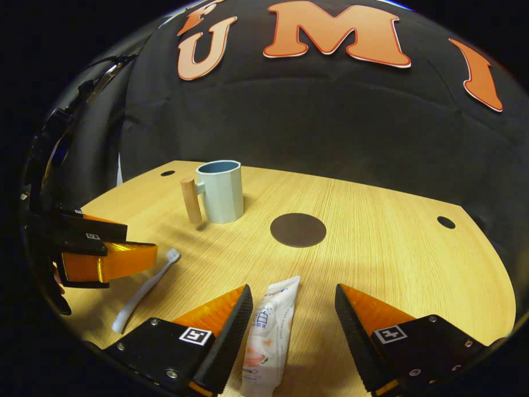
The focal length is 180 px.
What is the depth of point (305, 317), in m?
0.161
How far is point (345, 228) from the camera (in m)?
0.297
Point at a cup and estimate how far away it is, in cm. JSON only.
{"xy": [218, 174], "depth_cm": 24.7}
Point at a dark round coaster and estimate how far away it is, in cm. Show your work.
Position in the image: (297, 228)
Edge pixels: (270, 230), (325, 230)
Size in the image = 325 - 270 = 55 px
Real size ≈ 8.8 cm
Distance from the camera = focal length * real size / size in the image = 180 * 8.8 / 55 = 28.8 cm
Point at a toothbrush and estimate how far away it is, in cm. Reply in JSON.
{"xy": [172, 254], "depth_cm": 22.0}
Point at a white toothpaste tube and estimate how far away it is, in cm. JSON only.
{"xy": [269, 327], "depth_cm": 13.0}
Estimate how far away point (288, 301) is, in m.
0.162
